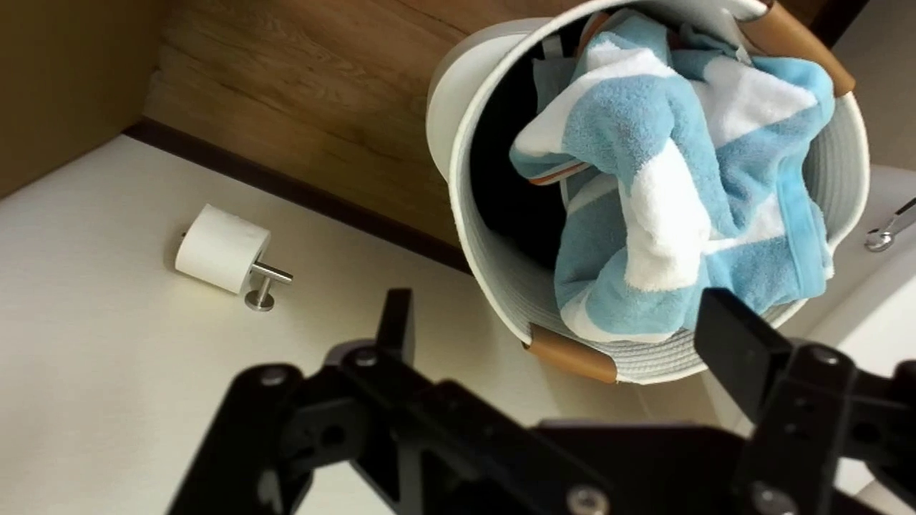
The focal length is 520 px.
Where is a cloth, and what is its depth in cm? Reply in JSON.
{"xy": [675, 133], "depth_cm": 42.3}
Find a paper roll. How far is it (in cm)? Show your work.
Position in the image: (224, 244)
Endpoints: (207, 282), (236, 216)
Size in the image = sqrt((236 - 207)^2 + (282 - 216)^2) = 72 px
Real size ≈ 11.6 cm
Distance from the camera = focal length * real size / size in the image = 520 * 11.6 / 72 = 83.8 cm
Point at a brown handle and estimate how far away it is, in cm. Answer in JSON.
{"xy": [558, 349], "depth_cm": 57.7}
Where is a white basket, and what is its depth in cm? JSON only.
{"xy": [517, 283], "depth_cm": 65.7}
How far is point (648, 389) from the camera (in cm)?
123.0
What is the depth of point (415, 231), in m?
1.410
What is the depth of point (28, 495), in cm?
53.9
